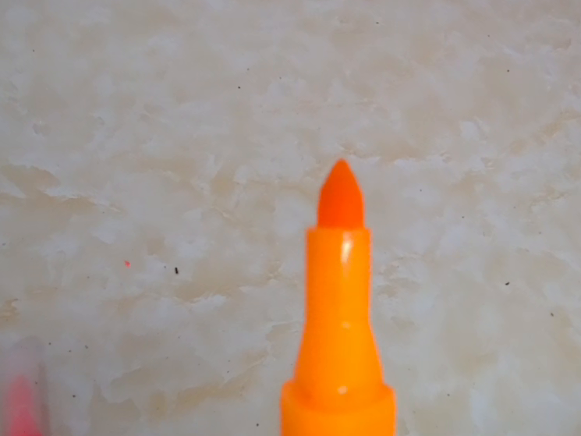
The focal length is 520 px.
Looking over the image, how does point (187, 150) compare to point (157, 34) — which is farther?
point (157, 34)

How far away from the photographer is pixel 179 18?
36.7cm

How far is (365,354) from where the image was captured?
6.2 cm

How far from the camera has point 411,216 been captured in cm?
30.9

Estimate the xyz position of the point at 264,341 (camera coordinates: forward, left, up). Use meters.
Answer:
(0.257, 0.013, -0.058)

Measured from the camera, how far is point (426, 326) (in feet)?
0.893

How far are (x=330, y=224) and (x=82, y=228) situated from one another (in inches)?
9.42

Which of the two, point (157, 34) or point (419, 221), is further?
point (157, 34)

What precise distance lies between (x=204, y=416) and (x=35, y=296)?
9.7 cm

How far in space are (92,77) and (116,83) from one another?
0.014 m

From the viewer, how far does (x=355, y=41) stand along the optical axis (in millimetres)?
380

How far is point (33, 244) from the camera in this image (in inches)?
10.63

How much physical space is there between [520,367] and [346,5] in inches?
10.40

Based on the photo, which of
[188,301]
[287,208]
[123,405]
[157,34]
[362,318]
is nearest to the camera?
[362,318]

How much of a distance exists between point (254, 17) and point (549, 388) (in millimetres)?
287

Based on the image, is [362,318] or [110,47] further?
[110,47]

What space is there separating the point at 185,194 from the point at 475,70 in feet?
0.736

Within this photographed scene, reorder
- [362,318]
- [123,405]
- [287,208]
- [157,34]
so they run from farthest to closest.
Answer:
[157,34]
[287,208]
[123,405]
[362,318]

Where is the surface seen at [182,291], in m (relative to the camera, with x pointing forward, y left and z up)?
(0.266, 0.054, -0.036)

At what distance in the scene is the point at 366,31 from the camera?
387 mm

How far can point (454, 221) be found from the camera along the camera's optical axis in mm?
311

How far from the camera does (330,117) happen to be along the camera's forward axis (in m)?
0.341

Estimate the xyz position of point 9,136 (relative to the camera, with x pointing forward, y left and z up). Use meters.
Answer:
(0.302, 0.149, 0.038)
